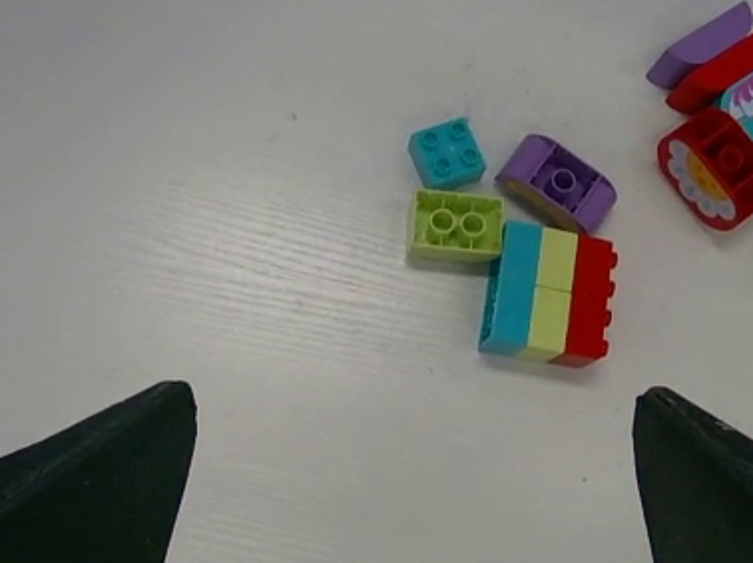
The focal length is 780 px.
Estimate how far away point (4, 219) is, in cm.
39.1
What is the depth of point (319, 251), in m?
0.410
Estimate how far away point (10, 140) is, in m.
0.401
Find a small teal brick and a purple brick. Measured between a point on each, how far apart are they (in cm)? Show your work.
Small teal brick: at (447, 156), depth ≈ 41.0 cm
Purple brick: at (544, 176), depth ≈ 42.8 cm
Offset in the image plane ≈ 5.4 cm
Depth offset = 42.8 - 41.0 = 1.8 cm
Distance = √(offset in the image plane² + depth offset²) = √(5.4² + 1.8²) = 5.7 cm
